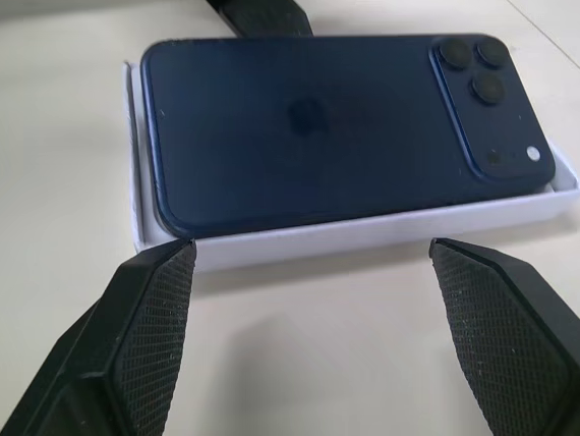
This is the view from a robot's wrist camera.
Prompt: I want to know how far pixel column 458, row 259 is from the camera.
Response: approx. 9.1 cm

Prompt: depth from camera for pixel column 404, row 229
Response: approx. 14.8 cm

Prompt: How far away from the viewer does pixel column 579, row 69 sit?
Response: approx. 26.5 cm

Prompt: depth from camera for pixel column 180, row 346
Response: approx. 8.6 cm

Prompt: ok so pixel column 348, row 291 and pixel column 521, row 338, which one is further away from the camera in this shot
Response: pixel column 348, row 291

